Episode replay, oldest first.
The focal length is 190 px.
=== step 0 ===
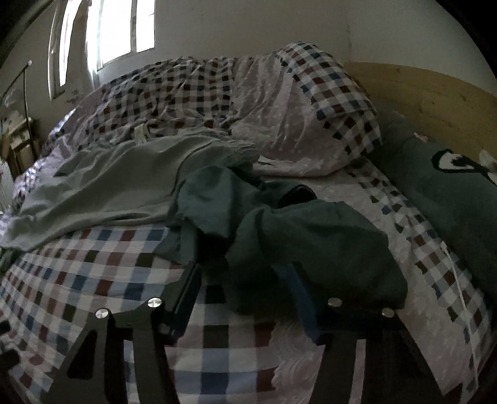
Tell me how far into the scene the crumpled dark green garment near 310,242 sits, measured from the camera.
14.9 cm
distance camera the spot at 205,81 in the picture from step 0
53.5 cm
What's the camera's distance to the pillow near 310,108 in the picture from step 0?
36.6 cm
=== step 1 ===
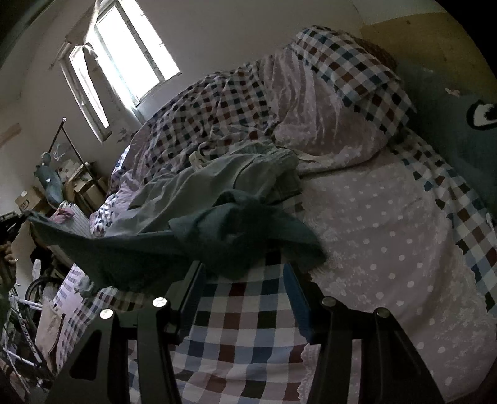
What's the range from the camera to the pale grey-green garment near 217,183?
41.6 cm
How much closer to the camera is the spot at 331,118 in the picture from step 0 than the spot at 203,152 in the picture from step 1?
21.3 cm
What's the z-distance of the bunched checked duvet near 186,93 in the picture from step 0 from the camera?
51.6 cm
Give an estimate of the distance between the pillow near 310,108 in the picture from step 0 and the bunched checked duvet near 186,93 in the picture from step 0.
40.8 cm
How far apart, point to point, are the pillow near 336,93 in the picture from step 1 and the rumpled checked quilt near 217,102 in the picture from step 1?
45.7 cm
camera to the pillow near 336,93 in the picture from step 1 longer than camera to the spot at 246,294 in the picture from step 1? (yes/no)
yes
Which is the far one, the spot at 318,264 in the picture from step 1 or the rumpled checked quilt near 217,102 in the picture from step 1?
the rumpled checked quilt near 217,102 in the picture from step 1
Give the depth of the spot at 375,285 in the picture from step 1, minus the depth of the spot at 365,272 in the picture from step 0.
4.5 cm
